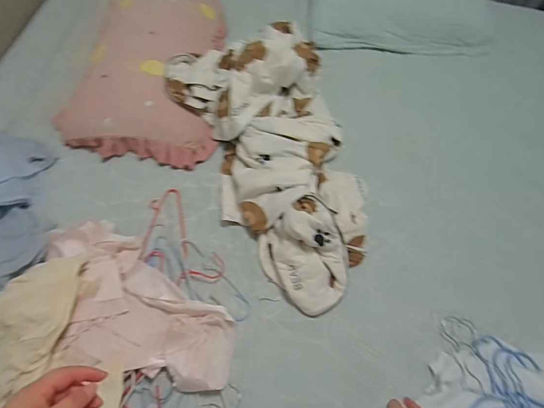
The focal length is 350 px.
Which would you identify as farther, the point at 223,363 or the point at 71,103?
the point at 71,103

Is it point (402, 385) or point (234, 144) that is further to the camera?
point (234, 144)

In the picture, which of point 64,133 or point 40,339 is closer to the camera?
point 40,339

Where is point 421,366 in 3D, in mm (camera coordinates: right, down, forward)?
(316, 337, 742)

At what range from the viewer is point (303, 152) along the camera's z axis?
84.9 cm

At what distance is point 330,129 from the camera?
949 millimetres

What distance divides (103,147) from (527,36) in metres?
1.48

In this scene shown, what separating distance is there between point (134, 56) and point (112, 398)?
0.83 meters

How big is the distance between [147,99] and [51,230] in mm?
401

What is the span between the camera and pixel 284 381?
73.8cm

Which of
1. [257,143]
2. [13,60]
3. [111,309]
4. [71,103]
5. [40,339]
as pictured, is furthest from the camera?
[13,60]

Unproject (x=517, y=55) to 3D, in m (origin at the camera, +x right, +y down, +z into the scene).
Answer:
(0.892, -0.540, 1.195)

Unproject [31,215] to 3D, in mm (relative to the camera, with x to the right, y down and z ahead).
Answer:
(-569, 25, 886)

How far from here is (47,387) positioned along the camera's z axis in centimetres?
40.1

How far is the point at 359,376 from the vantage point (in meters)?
0.74

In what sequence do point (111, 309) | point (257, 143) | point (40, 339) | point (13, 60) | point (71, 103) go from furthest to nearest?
point (13, 60) → point (71, 103) → point (257, 143) → point (111, 309) → point (40, 339)

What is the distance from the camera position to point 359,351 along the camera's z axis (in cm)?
76.6

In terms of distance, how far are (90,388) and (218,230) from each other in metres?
0.50

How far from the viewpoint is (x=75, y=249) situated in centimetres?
80.5

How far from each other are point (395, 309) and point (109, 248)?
2.194ft

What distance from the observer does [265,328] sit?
2.561 ft

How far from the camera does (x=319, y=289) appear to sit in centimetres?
77.7

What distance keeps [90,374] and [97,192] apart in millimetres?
616
